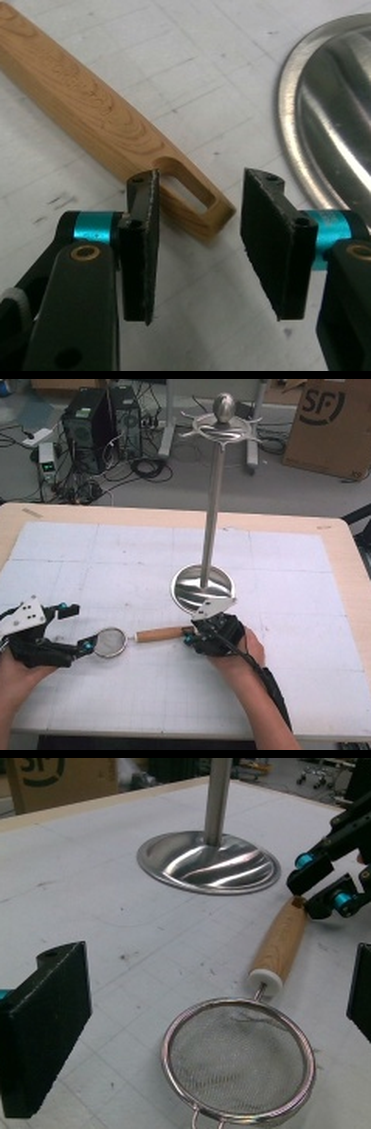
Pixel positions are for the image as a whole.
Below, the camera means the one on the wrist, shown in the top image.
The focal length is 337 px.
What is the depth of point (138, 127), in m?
0.111
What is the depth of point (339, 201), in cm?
11.8
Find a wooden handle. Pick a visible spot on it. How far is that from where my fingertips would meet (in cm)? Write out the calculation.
Where the fingertips would meet: pixel (192, 211), depth ≈ 11.2 cm
Wooden handle: pixel (87, 99), depth ≈ 11.4 cm
Forward = object depth - fingertip depth = 11.4 - 11.2 = 0.2 cm
Right of the fingertips ≈ -3.6 cm
Down from the fingertips ≈ -3.8 cm
Distance = √(forward² + right² + down²) = √(0.2² + (-3.6)² + (-3.8)²) = 5.2 cm
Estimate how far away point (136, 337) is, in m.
0.097
